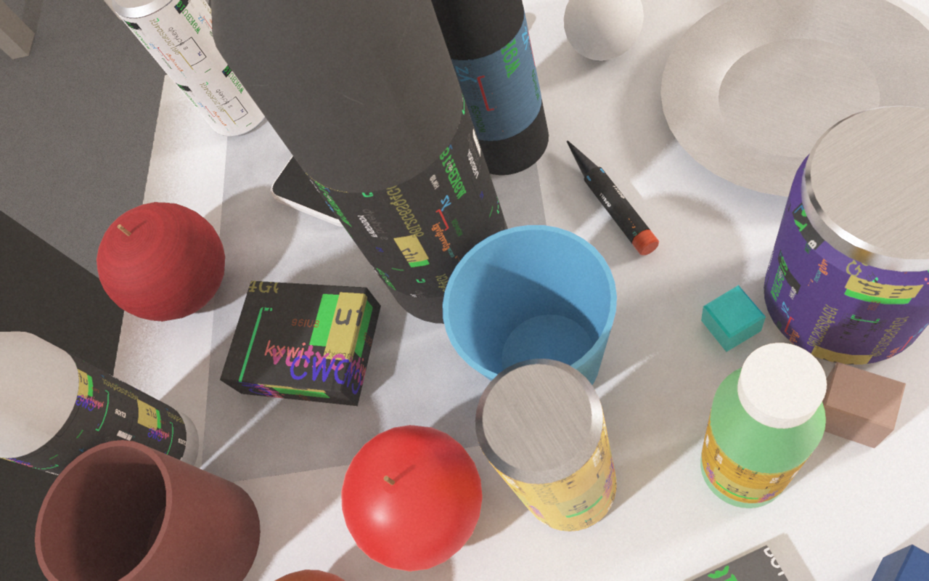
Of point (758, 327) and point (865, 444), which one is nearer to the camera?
point (865, 444)

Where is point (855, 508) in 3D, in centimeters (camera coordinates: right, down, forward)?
(20.1, 11.2, 38.4)

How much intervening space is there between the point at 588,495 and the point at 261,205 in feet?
1.122

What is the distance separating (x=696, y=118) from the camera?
1.624 ft

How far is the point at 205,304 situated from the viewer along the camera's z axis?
1.683 feet

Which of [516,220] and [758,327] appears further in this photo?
[516,220]

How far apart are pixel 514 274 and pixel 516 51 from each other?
0.129 metres

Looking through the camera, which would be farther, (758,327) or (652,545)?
(758,327)

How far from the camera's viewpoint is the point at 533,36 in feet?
1.884

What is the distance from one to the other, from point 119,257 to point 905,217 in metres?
0.435

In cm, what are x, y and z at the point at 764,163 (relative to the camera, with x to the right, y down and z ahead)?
(19.0, -8.1, 47.2)

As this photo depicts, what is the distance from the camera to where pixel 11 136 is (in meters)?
2.091

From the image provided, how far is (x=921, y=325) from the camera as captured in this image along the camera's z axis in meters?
0.373

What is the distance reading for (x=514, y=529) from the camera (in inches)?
16.44

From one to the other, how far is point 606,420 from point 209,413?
0.258m

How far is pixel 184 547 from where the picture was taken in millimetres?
378

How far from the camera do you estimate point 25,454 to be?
1.222 feet
